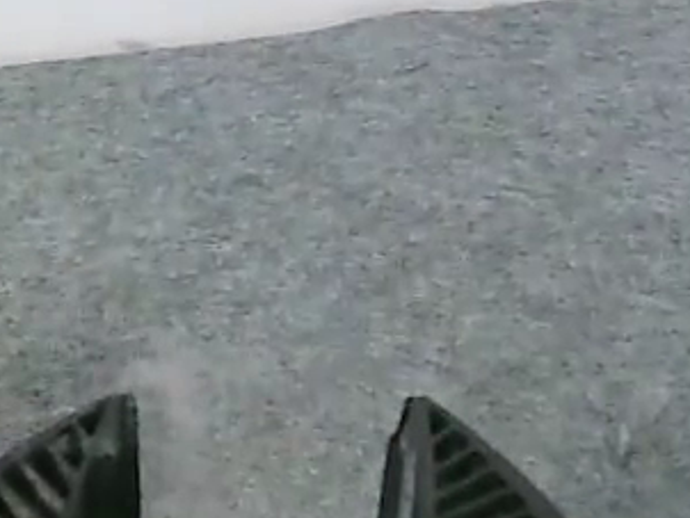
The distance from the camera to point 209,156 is 366 mm.
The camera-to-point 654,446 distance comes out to 286 mm.
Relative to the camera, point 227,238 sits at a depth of 340 mm.
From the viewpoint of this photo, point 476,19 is 410 mm away.
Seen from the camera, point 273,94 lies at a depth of 385 mm.
